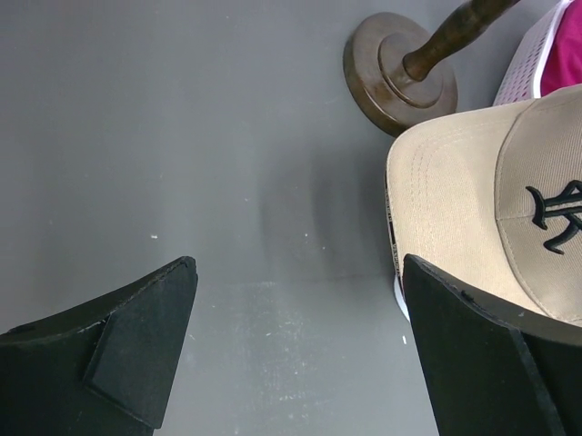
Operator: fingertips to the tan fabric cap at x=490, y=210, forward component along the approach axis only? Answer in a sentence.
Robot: Moving straight along its axis, the tool tip reaches the level of the tan fabric cap at x=490, y=210 after 7.4 cm.
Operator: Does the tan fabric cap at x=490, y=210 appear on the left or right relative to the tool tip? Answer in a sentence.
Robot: The tan fabric cap at x=490, y=210 lies to the gripper's right.
